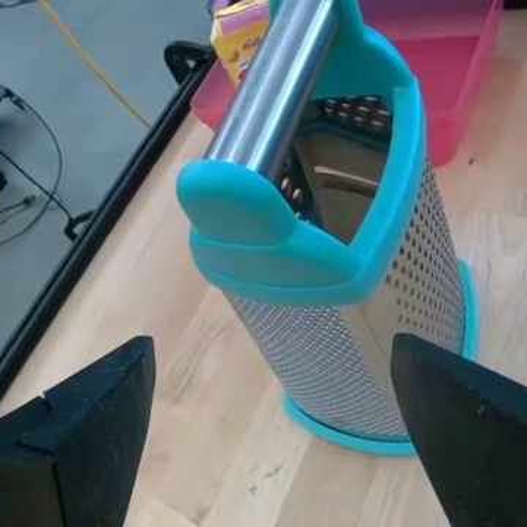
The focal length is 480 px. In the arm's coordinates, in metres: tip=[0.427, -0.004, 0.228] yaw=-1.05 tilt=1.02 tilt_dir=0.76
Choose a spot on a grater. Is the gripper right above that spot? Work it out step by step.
Grater: pixel (321, 246)
Where the gripper would land: (380, 510)
Gap right in the image ≈ 0.012 m (measured in the arm's xy plane; from this camera angle, the point appears left of the landing spot)
Gap up in the image ≈ 0.049 m
Image right, in the arm's axes = (cos(yaw), sin(yaw)) = (cos(-1.05), sin(-1.05)) = (0.498, -0.867)
Image up, in the arm's axes = (-sin(yaw), cos(yaw)) = (0.867, 0.498)
Move = gap right × image right + gap up × image up = 0.012 × (0.498, -0.867) + 0.049 × (0.867, 0.498) = (0.048, 0.014) m
Target = tip + move = (0.427, -0.004) + (0.048, 0.014) = (0.475, 0.010) m
Length of the move = √(0.048² + 0.014²) = 0.050 m
Lined up (within 0.02 m)? 0.050 ≥ 0.02, so no
